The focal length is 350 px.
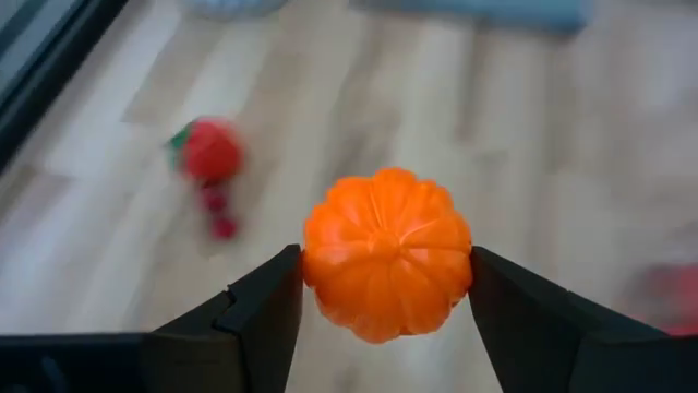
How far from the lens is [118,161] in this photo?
0.26m

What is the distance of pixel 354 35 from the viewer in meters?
0.33

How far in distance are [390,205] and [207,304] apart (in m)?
0.05

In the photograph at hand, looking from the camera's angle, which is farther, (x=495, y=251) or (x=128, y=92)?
(x=128, y=92)

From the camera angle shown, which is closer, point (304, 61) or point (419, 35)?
point (304, 61)

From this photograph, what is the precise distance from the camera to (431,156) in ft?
0.94

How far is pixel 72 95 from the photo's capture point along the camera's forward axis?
0.917 feet

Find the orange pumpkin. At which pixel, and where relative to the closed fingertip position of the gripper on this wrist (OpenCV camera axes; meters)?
[386,269], offset (-0.001, -0.002, -0.020)

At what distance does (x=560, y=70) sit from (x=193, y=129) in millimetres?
325

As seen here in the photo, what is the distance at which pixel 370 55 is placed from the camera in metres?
0.32

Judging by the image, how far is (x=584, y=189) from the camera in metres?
0.28

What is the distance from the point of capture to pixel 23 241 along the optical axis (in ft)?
0.78

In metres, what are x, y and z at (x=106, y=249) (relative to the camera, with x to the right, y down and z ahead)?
(-0.168, 0.034, 0.239)

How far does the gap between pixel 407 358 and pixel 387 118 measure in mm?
184

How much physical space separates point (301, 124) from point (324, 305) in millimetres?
215

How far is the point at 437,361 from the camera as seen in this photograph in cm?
23.0

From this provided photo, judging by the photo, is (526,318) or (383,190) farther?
(383,190)

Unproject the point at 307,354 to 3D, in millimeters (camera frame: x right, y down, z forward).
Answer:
(-29, 99, 225)
